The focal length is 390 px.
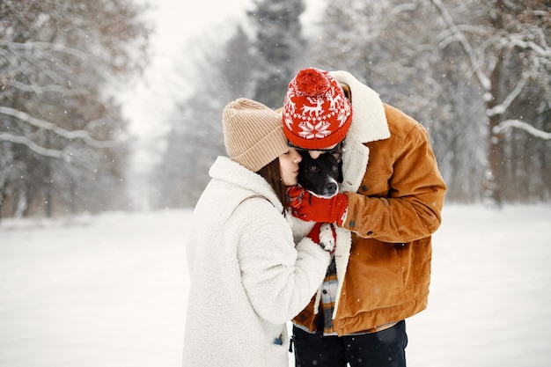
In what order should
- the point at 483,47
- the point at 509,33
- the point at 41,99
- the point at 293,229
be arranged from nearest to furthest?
the point at 293,229
the point at 509,33
the point at 483,47
the point at 41,99

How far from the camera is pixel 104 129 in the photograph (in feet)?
46.9

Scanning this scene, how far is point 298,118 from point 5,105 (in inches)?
553

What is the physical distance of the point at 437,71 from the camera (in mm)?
15438

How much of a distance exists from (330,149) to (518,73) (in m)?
12.9

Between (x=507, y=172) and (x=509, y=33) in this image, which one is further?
(x=507, y=172)

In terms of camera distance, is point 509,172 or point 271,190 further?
point 509,172

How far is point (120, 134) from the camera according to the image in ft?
50.1

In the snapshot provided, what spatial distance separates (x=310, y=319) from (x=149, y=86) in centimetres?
978

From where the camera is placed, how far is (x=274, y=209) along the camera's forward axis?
1.58 meters

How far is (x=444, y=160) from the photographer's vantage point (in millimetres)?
18562

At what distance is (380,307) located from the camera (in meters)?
1.81

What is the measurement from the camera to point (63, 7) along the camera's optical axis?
26.9 feet

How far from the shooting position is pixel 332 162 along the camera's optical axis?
73.7 inches

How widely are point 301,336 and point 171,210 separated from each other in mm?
22697

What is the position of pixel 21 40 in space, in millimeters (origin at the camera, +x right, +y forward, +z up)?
(-5606, 8531, 3148)

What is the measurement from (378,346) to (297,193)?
0.82 metres

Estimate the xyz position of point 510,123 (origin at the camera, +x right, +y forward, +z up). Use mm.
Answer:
(6517, 10695, 1657)

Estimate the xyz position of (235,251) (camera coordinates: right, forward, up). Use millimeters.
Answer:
(-157, 1515, -266)

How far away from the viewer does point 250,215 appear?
153cm

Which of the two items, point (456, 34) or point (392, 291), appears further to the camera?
point (456, 34)

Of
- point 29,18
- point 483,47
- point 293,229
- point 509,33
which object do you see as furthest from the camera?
point 483,47

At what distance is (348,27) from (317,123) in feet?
47.8
